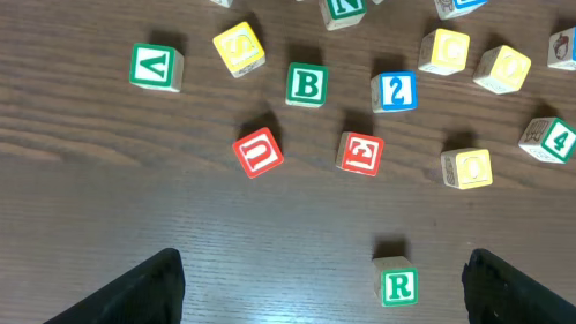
Edge to edge, the yellow cube located at (238, 45) spans 30 mm.
The z-distance from the camera to the red-lettered cube located at (255, 149) is 286 mm.
In reality, the red-lettered cube located at (255, 149) is 31 mm wide.
